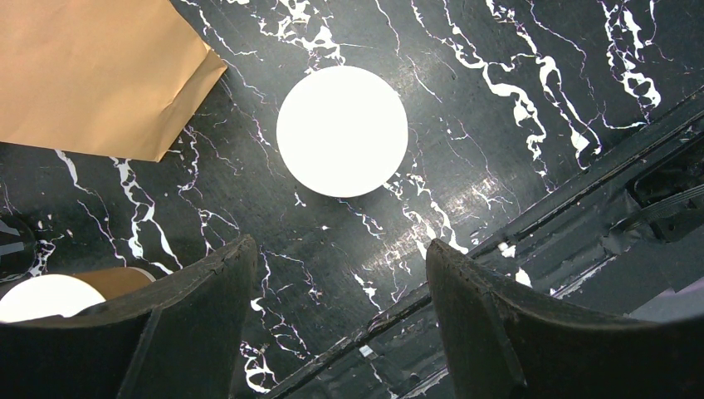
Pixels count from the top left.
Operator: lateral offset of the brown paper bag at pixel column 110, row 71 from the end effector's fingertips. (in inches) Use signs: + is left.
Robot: 5.5
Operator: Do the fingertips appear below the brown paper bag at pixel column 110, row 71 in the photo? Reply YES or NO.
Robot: YES
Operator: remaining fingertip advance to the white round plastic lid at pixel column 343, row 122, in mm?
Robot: 114
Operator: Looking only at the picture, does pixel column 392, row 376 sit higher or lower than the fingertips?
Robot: lower
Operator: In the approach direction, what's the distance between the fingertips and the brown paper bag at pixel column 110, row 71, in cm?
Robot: 11.5
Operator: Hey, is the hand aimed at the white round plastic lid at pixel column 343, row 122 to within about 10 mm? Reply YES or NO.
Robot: NO
